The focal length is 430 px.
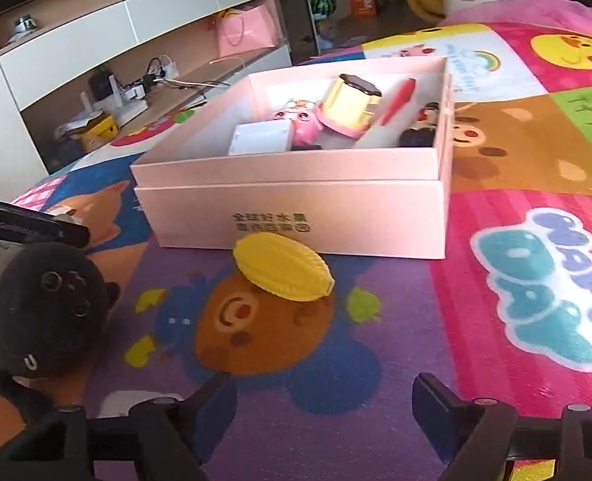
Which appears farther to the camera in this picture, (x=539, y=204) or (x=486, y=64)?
(x=486, y=64)

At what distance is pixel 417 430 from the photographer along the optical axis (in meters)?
0.157

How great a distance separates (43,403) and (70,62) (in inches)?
54.80

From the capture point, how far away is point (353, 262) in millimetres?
248

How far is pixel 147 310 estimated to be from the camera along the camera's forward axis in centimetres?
25.8

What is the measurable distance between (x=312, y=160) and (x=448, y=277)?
0.096 meters

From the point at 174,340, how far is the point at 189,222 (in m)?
0.084

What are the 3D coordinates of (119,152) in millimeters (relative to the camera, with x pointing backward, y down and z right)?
(-513, -117, -228)

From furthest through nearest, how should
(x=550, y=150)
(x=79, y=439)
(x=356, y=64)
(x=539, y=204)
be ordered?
(x=356, y=64) > (x=550, y=150) > (x=539, y=204) > (x=79, y=439)

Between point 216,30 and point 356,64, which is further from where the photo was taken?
point 216,30

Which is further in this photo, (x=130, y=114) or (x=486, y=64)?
(x=130, y=114)

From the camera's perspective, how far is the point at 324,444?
16.2cm

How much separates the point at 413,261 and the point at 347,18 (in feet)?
13.778

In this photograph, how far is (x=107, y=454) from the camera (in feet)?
0.261

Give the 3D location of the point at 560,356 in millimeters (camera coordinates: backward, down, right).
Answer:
(-164, 51, 121)

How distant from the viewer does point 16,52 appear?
1.023 metres

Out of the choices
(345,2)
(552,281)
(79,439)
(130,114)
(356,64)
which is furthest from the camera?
(345,2)

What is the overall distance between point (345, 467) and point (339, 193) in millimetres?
138

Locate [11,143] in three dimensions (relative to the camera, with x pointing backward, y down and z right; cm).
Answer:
(-106.5, -31.1, -86.0)

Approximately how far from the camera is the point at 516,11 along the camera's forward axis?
2.130 feet

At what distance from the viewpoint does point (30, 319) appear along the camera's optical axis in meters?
0.192

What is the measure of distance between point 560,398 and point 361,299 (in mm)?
115

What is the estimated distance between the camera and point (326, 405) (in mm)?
177
